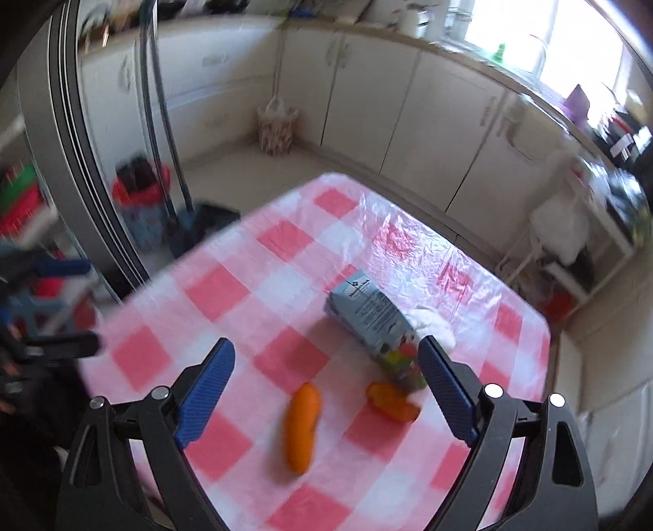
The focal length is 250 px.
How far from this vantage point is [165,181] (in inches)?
24.03

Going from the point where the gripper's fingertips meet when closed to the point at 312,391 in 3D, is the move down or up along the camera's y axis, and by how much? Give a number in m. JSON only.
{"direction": "down", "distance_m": 0.065}

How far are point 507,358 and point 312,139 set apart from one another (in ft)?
4.33

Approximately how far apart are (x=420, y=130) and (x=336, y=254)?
2.901ft

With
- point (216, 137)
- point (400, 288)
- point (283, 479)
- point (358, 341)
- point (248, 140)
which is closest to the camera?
point (283, 479)

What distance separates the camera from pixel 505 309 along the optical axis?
0.31m

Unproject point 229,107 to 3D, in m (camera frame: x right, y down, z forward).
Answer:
(-0.480, -0.831, 0.984)

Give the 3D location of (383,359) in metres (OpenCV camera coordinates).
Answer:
(0.052, 0.078, 0.216)

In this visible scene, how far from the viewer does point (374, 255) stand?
12.97 inches

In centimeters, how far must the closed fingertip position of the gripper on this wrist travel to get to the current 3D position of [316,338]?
12.3

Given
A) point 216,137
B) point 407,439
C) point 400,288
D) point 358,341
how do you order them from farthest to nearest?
point 216,137 → point 400,288 → point 358,341 → point 407,439

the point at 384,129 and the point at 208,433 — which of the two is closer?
the point at 208,433

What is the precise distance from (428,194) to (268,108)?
0.88 m

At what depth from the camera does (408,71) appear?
723 mm

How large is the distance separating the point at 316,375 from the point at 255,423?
74 mm

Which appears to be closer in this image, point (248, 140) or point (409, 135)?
point (409, 135)

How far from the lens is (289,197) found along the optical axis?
0.37m

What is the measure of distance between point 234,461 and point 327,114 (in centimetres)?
132.2

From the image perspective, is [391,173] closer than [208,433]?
No

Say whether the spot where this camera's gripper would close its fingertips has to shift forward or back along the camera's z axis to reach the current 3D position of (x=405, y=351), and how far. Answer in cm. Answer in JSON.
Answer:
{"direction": "forward", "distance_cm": 7.3}

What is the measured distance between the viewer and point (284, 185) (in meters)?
1.08

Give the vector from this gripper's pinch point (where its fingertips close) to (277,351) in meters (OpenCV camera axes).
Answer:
(-0.048, 0.038, 0.104)

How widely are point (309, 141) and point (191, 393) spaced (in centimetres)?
140.3

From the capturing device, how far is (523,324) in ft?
0.98

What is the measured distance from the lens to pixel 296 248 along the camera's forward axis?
0.31 m

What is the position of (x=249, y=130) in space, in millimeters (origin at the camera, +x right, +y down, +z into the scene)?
(-427, -804, 1195)

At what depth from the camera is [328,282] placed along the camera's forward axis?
0.29m
